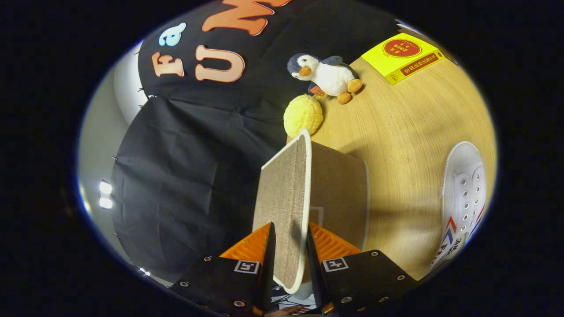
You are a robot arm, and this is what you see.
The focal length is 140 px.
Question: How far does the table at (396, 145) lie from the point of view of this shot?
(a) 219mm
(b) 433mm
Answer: a

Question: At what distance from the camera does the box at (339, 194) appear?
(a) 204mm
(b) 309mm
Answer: a

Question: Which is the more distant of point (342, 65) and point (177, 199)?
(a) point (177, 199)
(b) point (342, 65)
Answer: a

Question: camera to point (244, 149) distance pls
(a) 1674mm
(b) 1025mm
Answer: b

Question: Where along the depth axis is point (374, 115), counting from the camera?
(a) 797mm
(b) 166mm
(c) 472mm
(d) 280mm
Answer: d

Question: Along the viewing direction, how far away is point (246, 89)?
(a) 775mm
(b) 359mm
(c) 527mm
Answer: a

